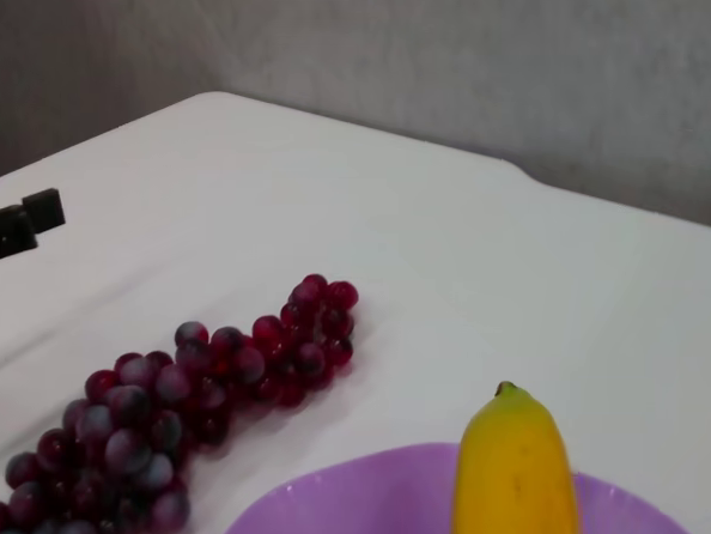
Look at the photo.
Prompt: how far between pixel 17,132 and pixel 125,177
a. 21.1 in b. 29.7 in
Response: b.

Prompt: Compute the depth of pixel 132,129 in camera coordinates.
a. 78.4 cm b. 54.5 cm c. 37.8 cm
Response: a.

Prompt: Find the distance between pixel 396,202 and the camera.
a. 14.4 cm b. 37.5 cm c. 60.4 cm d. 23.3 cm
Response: c.

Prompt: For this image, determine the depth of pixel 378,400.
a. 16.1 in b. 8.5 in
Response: a.

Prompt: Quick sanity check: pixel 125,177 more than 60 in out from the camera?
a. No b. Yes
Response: a.

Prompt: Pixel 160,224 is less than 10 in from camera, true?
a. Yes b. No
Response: b.

